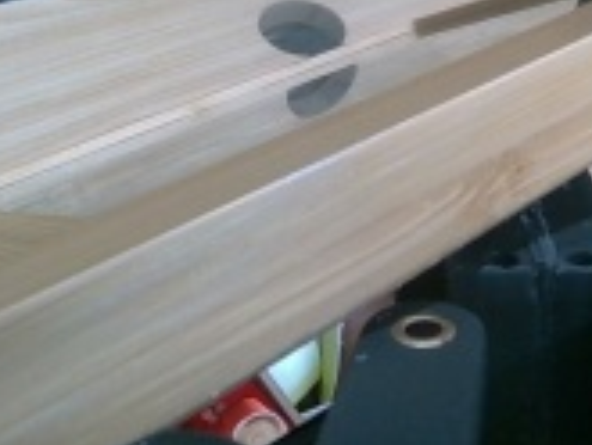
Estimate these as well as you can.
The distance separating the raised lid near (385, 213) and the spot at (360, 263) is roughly 0.5 cm.
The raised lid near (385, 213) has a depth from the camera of 7.6 cm.
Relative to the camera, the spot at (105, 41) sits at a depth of 42.4 cm.
